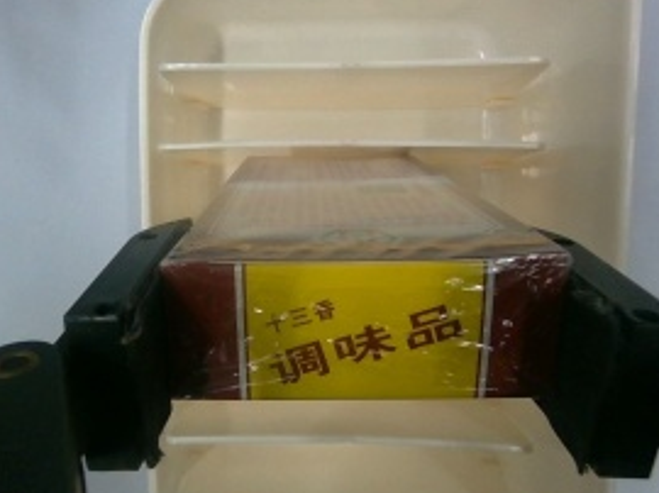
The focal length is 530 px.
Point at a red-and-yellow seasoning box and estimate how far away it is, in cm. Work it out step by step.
Pixel: (362, 289)
Opposite edges: (164, 278), (567, 278)
Apparent size = 567 − 164 = 403 px
Actual size ≈ 5.9 cm
Depth = focal length × actual size / apparent size = 530 × 5.9 / 403 = 7.8 cm
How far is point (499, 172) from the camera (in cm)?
22.5
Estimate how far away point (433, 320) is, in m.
0.08
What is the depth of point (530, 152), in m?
0.21
